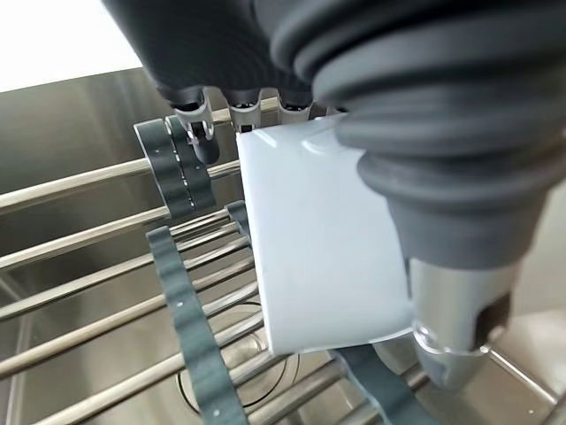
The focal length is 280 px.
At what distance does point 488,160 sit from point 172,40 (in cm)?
7.6

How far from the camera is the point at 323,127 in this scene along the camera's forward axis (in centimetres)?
9.6

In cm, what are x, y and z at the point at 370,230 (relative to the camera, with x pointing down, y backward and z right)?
(0.1, -7.9, 2.4)

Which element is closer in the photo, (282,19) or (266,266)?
(282,19)

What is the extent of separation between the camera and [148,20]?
0.212ft

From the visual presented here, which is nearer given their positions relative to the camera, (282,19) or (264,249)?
(282,19)

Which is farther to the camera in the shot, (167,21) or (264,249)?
(264,249)

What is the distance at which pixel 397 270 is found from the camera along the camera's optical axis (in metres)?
0.078

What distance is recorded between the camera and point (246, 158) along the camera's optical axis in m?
0.106

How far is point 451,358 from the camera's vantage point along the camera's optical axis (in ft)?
0.262

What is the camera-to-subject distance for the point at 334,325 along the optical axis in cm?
9.2

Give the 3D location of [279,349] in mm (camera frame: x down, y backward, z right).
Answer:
(41, -94, -3)

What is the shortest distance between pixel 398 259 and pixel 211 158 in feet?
0.484

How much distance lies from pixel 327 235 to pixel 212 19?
0.201ft

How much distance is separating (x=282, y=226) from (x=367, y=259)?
28 mm

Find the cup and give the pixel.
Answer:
(328, 239)

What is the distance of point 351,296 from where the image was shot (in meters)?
0.084

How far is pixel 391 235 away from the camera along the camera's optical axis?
0.254ft
